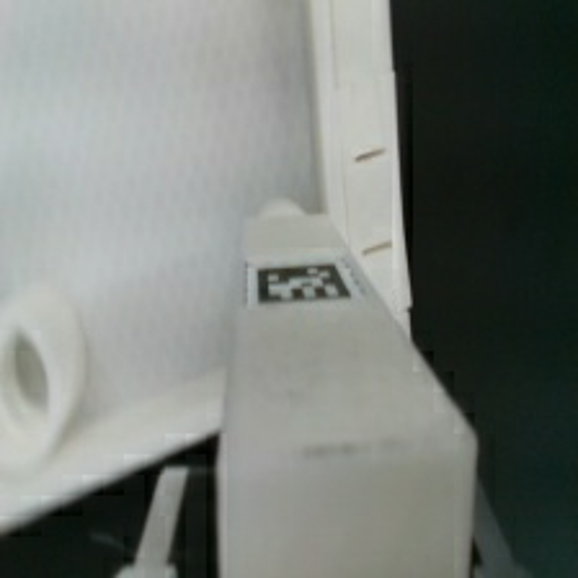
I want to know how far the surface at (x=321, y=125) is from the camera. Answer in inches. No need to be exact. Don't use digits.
Six inches.
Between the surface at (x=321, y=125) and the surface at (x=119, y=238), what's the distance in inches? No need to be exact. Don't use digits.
Four inches.
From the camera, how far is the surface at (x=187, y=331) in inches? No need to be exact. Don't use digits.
Seven inches.
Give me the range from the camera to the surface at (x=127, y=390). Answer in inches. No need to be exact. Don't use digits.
Seven inches.
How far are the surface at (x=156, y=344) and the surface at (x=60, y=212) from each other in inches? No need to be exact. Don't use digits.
Two inches.
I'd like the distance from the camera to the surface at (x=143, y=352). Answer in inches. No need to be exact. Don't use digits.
Seven inches.
